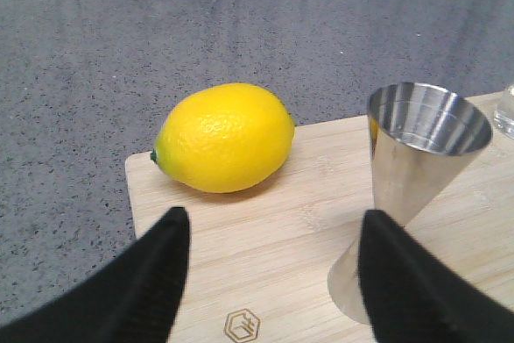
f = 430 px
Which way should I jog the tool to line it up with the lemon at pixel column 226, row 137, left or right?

left

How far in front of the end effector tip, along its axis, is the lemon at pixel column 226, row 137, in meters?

0.127

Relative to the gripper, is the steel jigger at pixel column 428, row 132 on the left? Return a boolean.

false

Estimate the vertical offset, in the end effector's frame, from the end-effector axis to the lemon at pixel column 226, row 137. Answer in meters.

down 0.026

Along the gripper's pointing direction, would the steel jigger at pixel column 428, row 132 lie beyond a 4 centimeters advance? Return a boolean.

true

